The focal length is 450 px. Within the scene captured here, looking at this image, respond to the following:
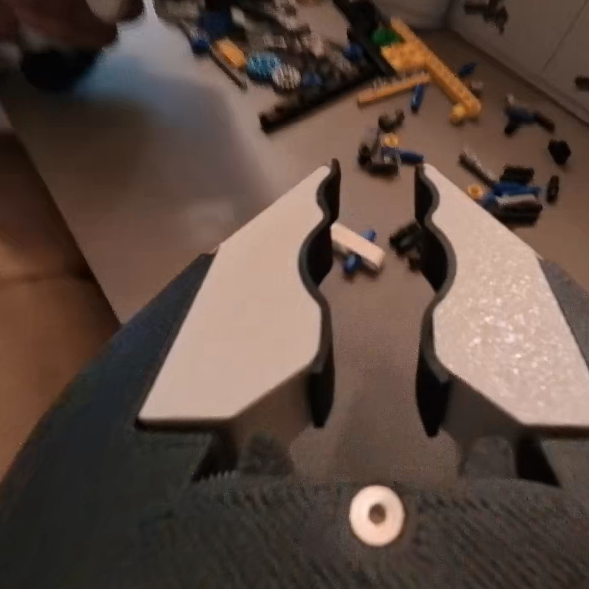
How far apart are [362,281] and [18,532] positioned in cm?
15.2

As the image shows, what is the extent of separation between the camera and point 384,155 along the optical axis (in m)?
0.228

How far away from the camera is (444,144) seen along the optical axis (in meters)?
0.237

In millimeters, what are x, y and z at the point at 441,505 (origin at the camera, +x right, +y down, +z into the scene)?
(17, 23, 54)

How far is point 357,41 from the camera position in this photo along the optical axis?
27.1 centimetres

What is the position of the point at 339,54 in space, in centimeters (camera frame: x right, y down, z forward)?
(3.0, -15.9, 27.0)

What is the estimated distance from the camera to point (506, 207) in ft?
0.684

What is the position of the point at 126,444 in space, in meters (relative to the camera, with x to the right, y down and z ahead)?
(-0.021, 0.019, 0.071)

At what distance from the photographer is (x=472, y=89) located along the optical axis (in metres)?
0.252

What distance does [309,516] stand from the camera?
5.6cm

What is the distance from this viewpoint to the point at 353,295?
197 millimetres

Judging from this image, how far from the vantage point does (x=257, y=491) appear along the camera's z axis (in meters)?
0.059

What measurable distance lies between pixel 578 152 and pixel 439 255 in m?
0.207

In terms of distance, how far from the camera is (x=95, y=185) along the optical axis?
9.02 inches
